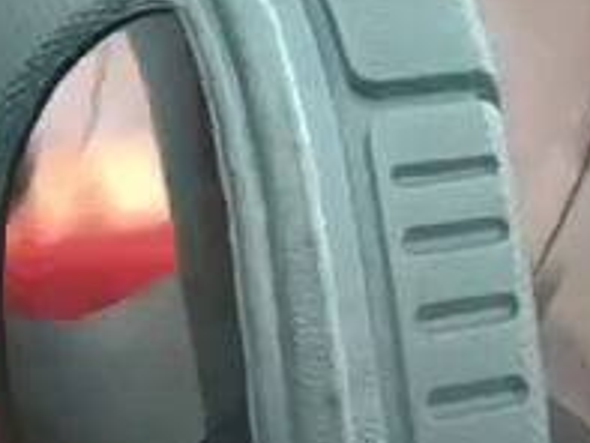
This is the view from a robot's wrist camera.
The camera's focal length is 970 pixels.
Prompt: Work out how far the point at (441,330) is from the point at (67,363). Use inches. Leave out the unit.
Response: 4.0

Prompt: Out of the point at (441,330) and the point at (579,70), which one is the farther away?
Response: point at (579,70)

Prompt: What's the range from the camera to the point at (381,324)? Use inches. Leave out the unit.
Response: 2.6

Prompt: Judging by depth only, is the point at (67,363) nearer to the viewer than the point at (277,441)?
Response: no

